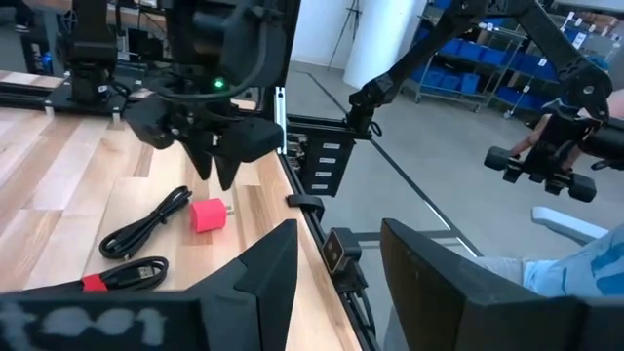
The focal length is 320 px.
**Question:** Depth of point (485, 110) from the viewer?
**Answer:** It's about 541.7 cm away.

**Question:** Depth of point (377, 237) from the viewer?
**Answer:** It's about 185.9 cm away.

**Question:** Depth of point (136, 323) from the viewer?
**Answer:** It's about 3.5 cm away.

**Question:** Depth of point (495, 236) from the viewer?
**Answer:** It's about 217.8 cm away.

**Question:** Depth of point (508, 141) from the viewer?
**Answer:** It's about 437.9 cm away.

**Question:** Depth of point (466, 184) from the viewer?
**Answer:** It's about 280.3 cm away.

